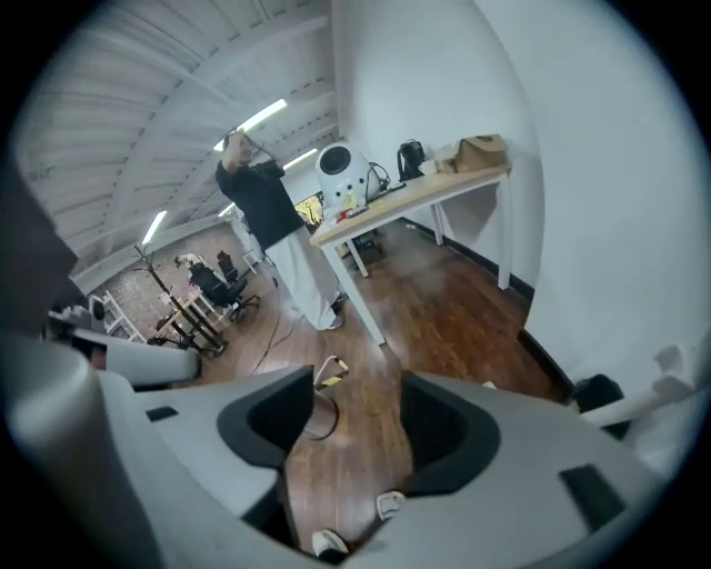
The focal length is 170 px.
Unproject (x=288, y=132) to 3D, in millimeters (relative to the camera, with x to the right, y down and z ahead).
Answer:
(-1725, -3904, 3332)

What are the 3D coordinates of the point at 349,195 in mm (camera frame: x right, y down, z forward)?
(-25, -443, 793)

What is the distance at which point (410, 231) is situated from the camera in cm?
227.2

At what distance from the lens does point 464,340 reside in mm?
773

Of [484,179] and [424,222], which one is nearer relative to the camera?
[484,179]

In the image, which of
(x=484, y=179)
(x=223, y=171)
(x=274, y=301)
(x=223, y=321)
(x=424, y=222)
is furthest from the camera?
(x=223, y=321)

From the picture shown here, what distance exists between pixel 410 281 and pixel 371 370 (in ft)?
2.670

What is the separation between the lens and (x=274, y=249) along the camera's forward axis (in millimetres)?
998

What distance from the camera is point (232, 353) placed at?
1.654m

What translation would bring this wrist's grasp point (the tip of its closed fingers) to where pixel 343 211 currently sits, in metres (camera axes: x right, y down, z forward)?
(-0.042, -0.380, 0.634)

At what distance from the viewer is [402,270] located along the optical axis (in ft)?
5.195

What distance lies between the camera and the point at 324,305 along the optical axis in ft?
4.285

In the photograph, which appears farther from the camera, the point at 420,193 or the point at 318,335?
the point at 318,335

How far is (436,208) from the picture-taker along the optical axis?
1.464m

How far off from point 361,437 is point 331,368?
1.545ft

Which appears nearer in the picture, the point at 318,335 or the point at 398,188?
the point at 398,188

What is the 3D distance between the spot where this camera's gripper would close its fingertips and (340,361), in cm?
101.7

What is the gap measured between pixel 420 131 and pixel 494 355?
1617mm

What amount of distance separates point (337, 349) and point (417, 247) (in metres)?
1.407

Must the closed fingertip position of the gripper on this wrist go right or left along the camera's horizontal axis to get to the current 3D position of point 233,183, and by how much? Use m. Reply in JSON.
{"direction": "left", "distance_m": 0.705}

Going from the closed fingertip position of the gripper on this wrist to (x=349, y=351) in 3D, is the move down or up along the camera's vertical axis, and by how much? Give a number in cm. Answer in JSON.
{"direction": "down", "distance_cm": 41.5}

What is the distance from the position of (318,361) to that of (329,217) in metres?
0.948

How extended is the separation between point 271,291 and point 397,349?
2546 millimetres

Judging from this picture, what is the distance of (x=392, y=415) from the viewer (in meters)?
0.642

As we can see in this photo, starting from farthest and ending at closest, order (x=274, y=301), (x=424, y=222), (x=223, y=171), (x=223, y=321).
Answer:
(x=223, y=321) > (x=274, y=301) > (x=424, y=222) > (x=223, y=171)

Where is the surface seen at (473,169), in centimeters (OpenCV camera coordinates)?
(53.7, -50.6, 57.1)

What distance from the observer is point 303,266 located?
1093mm
